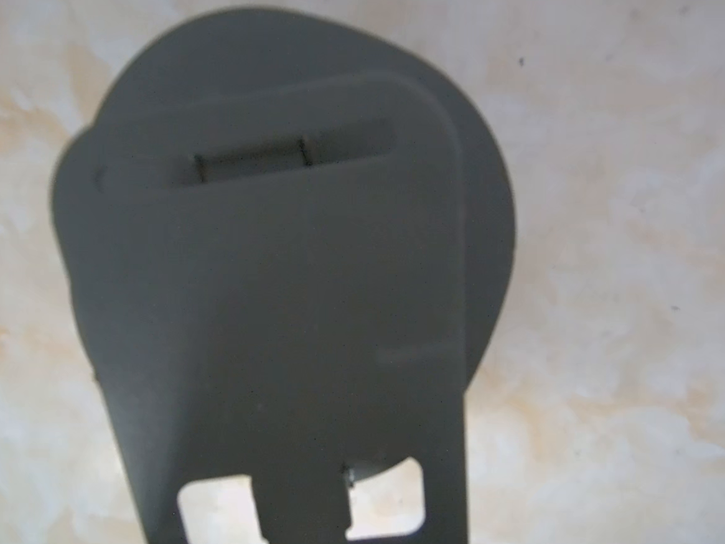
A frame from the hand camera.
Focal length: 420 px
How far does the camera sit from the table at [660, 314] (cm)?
Roughly 12.1 cm.
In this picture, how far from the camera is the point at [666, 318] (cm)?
About 12.2 cm.
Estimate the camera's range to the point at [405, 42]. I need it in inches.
It's roughly 4.1 in from the lens.
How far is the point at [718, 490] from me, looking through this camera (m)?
It's 0.133 m away.
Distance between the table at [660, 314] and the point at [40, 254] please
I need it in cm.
Somewhere around 16.3 cm.
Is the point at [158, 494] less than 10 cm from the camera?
Yes
